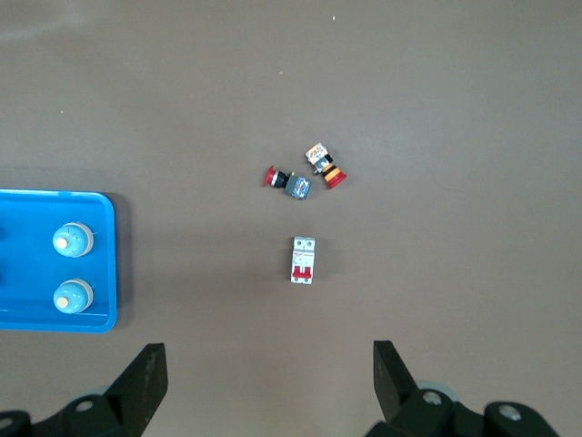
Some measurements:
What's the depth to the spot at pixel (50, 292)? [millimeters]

677 millimeters

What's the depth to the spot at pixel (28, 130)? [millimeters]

644 millimeters

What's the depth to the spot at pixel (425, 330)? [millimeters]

658 millimeters

